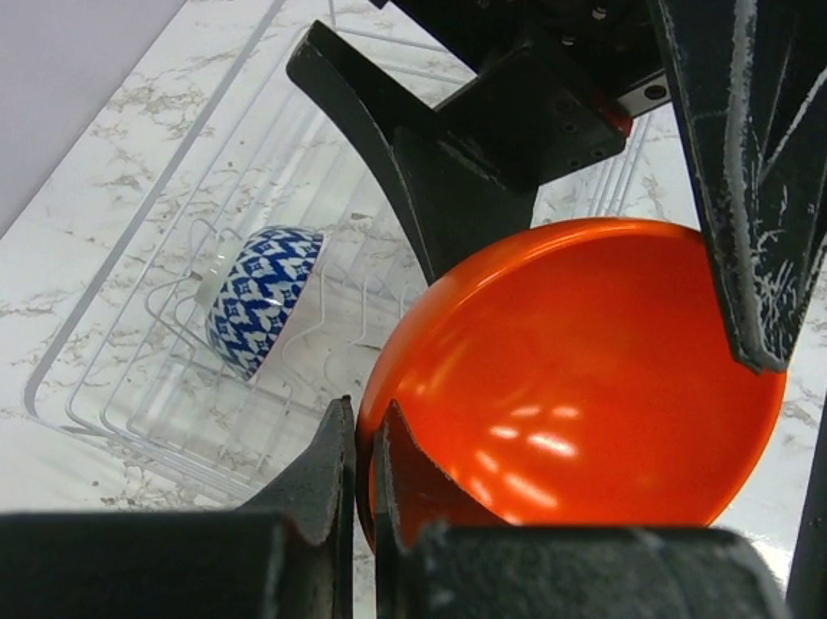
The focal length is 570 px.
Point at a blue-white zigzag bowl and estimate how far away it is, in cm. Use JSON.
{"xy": [262, 295], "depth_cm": 34.4}
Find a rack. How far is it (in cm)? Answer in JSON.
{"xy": [121, 383], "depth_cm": 46.6}
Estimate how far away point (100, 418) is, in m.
0.454
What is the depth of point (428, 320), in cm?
11.7
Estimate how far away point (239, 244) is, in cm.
37.1
